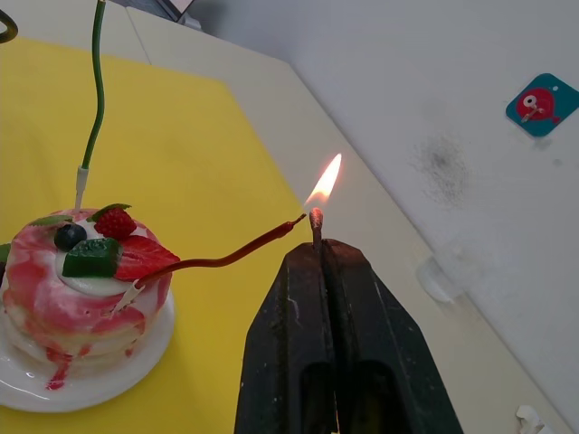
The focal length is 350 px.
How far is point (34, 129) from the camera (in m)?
0.306
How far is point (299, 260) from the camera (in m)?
0.081
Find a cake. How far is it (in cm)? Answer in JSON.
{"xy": [73, 262], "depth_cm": 16.6}
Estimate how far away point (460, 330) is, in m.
0.500
